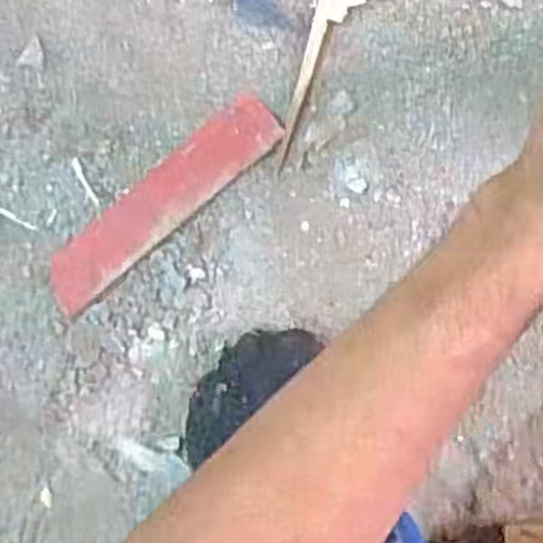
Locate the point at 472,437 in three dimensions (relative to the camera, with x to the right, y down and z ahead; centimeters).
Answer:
(11.9, 9.8, 49.9)

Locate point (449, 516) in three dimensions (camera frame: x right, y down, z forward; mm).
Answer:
(107, 144, 509)

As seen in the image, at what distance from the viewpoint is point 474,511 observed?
505 mm

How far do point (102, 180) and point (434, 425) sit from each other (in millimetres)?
297

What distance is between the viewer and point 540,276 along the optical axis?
0.29 metres

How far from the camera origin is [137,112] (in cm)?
51.4

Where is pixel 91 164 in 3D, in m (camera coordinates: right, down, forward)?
(-0.110, -0.067, 0.531)

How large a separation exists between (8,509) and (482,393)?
31.3 centimetres

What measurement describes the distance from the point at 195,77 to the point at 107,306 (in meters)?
0.15

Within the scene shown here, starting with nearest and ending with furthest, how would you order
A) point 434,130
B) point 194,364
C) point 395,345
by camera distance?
point 395,345
point 434,130
point 194,364

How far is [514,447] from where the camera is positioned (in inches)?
19.48

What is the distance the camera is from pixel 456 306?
0.966 ft

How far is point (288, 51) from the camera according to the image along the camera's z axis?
0.48 meters

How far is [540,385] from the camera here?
0.48m

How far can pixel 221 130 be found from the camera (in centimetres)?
50.2

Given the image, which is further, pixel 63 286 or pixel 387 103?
pixel 63 286

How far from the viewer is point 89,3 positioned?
0.51 m

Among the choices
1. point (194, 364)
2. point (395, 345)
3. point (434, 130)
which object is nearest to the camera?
point (395, 345)

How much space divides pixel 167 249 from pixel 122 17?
143mm

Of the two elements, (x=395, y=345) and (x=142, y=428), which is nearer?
(x=395, y=345)

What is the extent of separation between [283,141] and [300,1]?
3.27 inches

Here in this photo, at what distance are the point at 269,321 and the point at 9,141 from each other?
19.7 centimetres

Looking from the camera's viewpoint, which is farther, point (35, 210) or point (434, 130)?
point (35, 210)
